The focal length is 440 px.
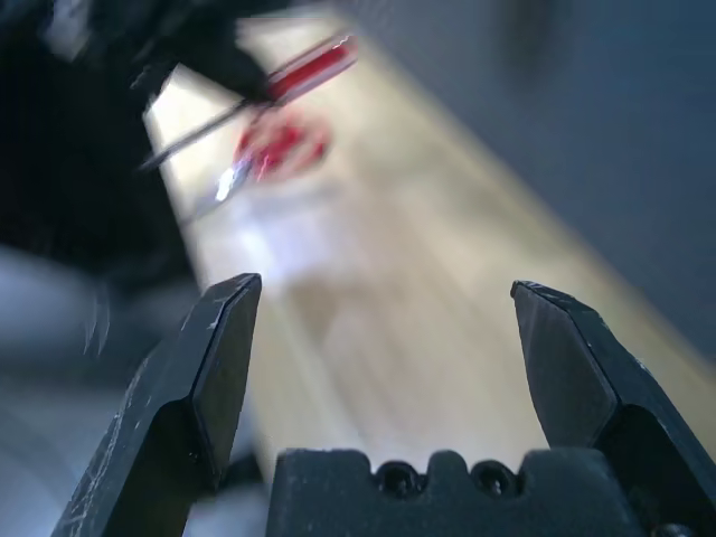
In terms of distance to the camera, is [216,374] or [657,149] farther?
[657,149]

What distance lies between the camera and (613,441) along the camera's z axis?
3.23 inches

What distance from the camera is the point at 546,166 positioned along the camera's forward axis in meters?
0.371

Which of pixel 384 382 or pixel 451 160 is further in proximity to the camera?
pixel 451 160

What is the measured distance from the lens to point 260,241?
37.7cm

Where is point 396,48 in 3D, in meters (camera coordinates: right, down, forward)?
(0.054, -0.265, 0.528)

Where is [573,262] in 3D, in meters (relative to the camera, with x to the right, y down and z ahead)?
(0.177, -0.006, 0.353)

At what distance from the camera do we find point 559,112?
1.107 ft

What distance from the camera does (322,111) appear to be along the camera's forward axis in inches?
19.62

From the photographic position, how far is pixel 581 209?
1.158 ft

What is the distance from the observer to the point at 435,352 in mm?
309

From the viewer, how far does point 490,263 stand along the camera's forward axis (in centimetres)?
35.5

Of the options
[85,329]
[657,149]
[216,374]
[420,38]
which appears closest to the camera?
[216,374]

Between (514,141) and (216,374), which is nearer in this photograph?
(216,374)

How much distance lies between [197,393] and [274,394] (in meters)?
0.223

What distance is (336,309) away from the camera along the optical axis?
0.333m

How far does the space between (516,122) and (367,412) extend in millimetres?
276

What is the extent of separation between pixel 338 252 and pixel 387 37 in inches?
12.75

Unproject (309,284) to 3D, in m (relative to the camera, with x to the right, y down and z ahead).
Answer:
(-0.033, 0.011, 0.348)

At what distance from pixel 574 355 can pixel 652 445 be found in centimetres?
2.2

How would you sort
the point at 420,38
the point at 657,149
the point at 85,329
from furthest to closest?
the point at 420,38
the point at 85,329
the point at 657,149

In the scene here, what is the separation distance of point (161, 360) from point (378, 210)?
0.323m

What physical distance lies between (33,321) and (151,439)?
0.346 meters
